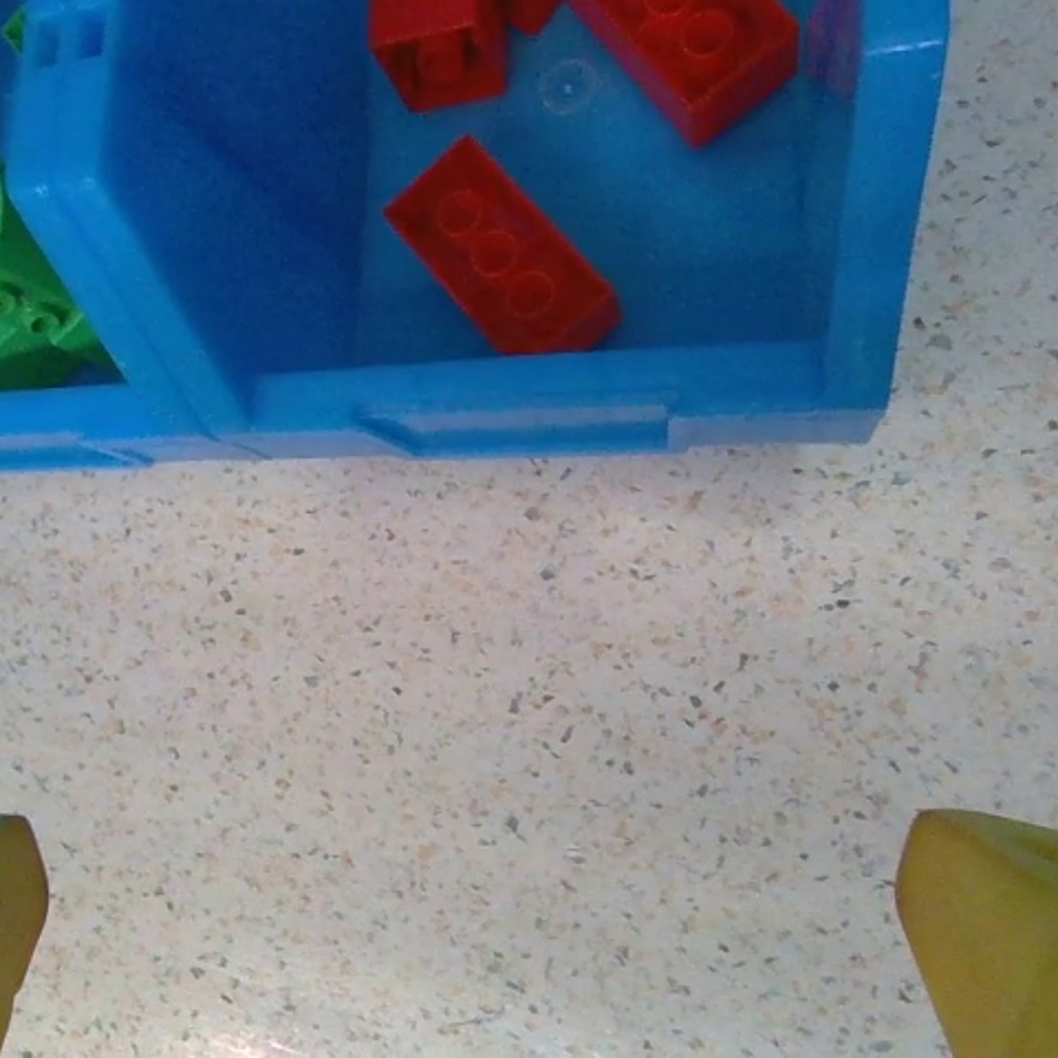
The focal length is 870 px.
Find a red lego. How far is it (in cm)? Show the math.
Location: (532, 296)
Edge pixels: (459, 305), (550, 222)
Size in pixels = sqrt((550 - 459)^2 + (305 - 222)^2) = 123 px
True size: about 3.1 cm
Distance = focal length * true size / size in pixels = 870 * 3.1 / 123 = 21.9 cm
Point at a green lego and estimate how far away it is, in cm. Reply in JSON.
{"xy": [38, 340], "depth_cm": 27.3}
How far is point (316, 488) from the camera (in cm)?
26.4
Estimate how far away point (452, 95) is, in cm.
25.7
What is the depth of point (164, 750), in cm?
27.1
